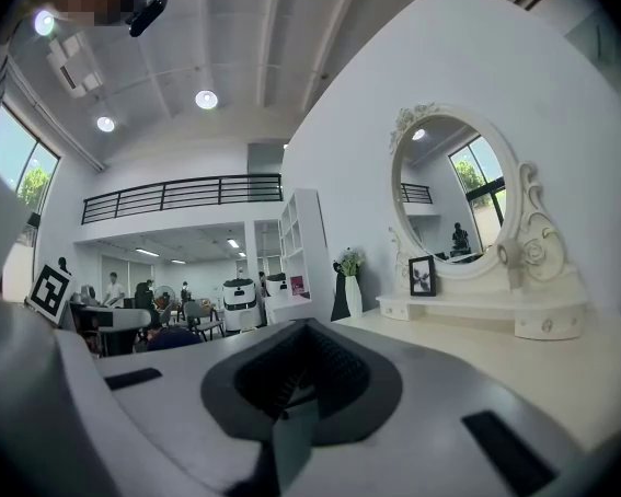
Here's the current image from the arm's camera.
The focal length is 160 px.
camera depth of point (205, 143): 3.735 m
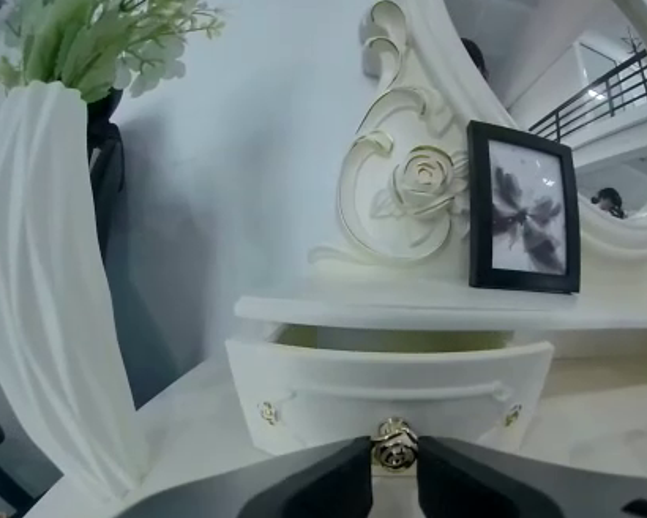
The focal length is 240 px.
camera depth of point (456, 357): 0.086 m
